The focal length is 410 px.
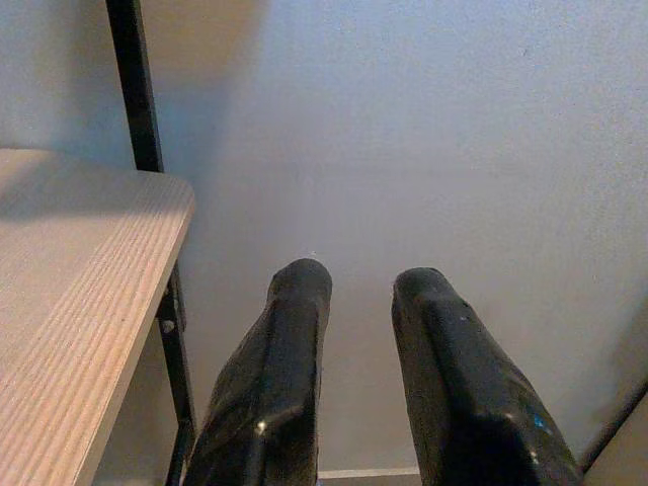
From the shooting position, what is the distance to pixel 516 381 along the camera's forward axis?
6.2cm

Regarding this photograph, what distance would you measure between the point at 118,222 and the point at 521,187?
16.30 inches

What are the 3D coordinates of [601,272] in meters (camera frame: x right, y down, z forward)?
(0.371, 0.042, 0.554)

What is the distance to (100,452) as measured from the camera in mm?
167

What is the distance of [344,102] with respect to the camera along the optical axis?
0.396 metres

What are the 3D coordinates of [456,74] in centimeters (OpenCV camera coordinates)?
(12.3, -16.0, 39.2)

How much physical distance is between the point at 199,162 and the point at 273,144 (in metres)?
0.077

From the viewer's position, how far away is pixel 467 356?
0.065 metres

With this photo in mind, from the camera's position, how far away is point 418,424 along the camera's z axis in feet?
0.262

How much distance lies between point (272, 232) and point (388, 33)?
23.3 centimetres

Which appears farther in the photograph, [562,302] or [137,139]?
[562,302]

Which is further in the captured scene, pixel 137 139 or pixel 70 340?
pixel 137 139

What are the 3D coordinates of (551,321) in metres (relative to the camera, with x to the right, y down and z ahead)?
(0.324, 0.115, 0.594)

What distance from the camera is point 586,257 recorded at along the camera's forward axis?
1.763ft

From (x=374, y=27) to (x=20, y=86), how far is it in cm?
31.7

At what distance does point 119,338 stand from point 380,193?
0.316 metres

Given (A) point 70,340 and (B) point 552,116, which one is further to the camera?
(B) point 552,116

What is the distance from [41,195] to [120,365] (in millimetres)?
198

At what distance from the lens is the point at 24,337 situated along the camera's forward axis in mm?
199

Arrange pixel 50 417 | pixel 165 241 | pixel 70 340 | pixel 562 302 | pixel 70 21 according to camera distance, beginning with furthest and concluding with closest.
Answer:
1. pixel 562 302
2. pixel 70 21
3. pixel 165 241
4. pixel 70 340
5. pixel 50 417

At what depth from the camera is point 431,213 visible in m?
0.477

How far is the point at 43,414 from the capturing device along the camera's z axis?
0.559 ft

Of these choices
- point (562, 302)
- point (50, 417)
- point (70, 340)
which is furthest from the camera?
point (562, 302)
